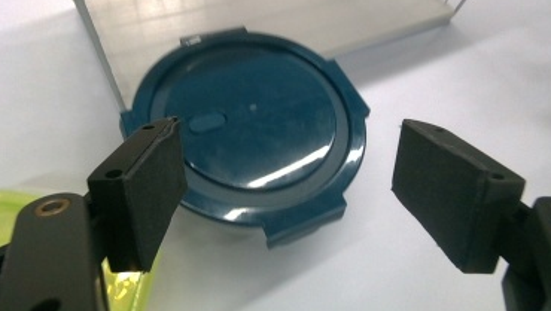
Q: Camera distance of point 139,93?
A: 19.7cm
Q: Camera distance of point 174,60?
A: 21.3cm
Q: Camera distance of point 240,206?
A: 17.5cm
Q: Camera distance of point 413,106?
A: 32.3cm
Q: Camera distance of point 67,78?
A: 27.4cm
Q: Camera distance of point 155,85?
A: 20.2cm
